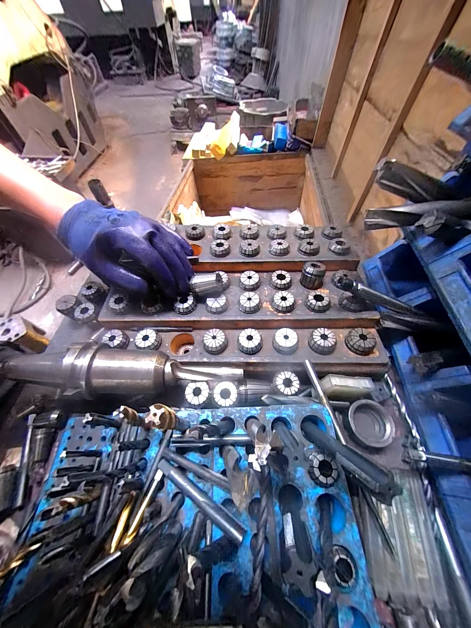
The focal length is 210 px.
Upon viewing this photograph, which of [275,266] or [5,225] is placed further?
[5,225]

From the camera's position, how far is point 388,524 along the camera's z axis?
19.5cm

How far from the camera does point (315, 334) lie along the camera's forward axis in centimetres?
26.3

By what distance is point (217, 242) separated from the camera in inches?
12.96

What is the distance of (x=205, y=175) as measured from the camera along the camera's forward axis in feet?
3.492

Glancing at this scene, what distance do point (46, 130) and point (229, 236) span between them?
254.6 centimetres

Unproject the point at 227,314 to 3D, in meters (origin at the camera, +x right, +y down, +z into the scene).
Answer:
(-0.011, 0.001, 0.287)

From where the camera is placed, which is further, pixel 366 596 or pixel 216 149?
pixel 216 149

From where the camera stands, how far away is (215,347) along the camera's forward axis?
266mm

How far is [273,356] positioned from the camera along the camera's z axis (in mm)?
266

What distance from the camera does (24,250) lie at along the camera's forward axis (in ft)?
4.647

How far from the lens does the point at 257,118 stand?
4.368 feet

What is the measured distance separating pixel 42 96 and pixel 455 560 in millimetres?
3079

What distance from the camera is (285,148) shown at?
950mm

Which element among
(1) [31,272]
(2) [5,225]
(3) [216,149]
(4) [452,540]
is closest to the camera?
(4) [452,540]

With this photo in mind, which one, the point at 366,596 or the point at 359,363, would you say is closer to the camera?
the point at 366,596

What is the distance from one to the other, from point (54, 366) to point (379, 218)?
400 millimetres

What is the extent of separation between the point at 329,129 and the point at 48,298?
179.6 cm

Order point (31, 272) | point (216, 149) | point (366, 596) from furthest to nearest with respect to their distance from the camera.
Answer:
point (31, 272) → point (216, 149) → point (366, 596)

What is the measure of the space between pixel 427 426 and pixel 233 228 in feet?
1.199

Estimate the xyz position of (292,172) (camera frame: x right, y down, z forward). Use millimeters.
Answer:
(268, -667, 1001)

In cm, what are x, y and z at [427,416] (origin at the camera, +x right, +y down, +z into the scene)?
(21.2, 11.3, 23.4)

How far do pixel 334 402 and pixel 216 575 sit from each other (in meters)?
0.188
